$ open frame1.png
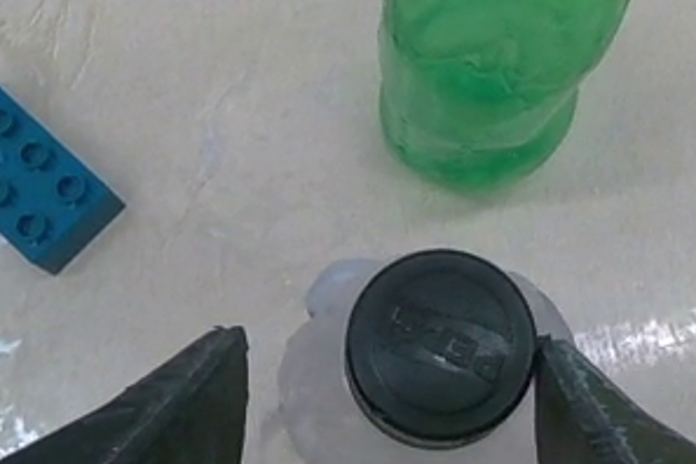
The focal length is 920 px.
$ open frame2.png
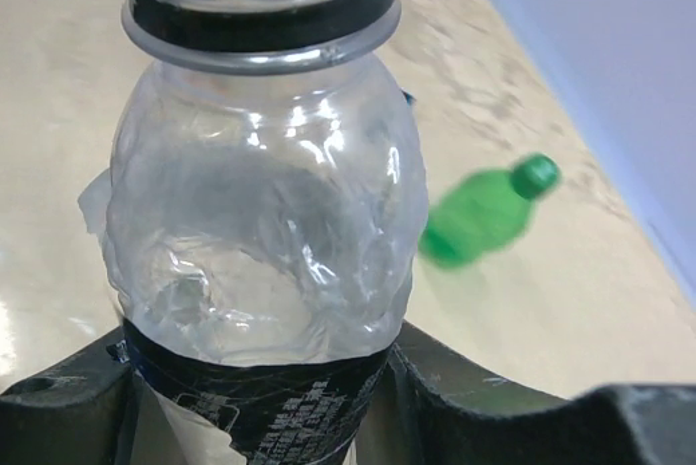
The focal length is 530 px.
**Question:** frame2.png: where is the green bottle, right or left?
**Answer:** right

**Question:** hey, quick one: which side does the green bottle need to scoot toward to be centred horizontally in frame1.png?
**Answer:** left

